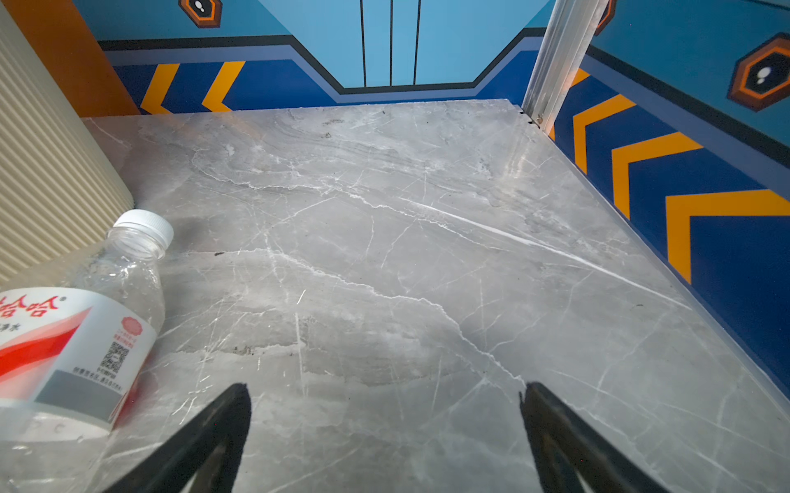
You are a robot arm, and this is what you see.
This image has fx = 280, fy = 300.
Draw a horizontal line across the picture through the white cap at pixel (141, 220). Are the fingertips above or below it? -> below
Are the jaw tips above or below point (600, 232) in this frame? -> below
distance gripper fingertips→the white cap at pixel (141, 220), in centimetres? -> 20.1
